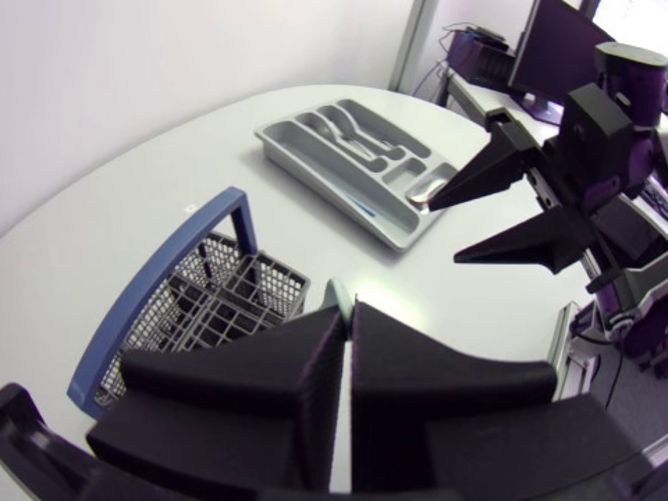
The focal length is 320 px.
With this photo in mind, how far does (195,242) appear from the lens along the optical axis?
204 mm

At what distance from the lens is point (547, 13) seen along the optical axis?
704 mm

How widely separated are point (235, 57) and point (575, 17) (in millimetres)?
1261

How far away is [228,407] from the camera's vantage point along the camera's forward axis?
1.60 inches

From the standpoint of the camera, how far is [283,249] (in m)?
0.473

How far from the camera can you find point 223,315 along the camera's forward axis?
27.4 cm

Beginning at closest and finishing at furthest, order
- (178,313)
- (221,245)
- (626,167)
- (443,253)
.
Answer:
(626,167) → (178,313) → (221,245) → (443,253)

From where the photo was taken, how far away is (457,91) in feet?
3.976

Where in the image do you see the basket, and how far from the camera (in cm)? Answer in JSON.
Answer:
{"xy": [205, 301], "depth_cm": 28.5}

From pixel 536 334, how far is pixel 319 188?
1.479 feet

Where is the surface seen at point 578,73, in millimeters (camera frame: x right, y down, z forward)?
(1047, -754, 893)

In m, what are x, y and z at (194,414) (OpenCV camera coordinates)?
(-0.021, 0.024, 0.039)

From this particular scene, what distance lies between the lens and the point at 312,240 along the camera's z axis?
1.620ft

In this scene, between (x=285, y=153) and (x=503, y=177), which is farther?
(x=285, y=153)

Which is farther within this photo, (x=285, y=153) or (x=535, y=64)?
(x=535, y=64)

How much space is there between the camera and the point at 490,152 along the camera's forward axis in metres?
0.192

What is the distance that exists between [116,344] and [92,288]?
32.2 centimetres

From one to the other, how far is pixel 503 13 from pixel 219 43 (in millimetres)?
1847

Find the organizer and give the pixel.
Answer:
(359, 153)
